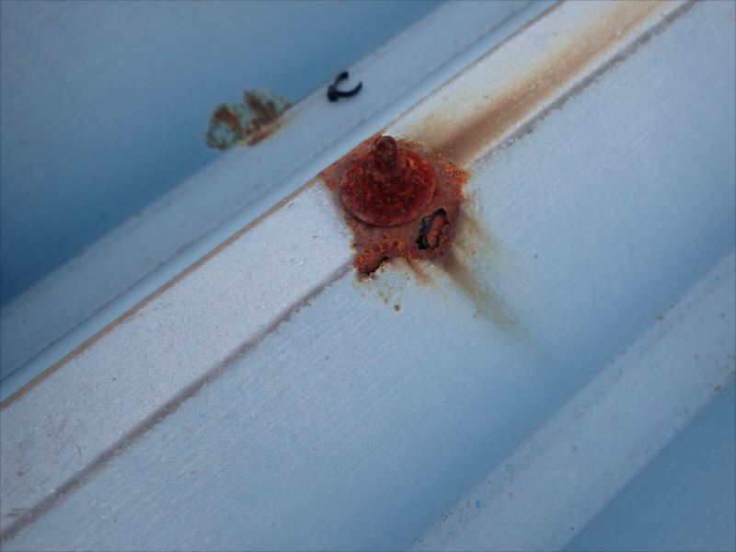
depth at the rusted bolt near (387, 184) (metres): 0.19
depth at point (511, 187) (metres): 0.20
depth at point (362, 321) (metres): 0.19
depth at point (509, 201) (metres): 0.20
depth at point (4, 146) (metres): 0.24
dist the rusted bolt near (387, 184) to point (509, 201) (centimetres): 3
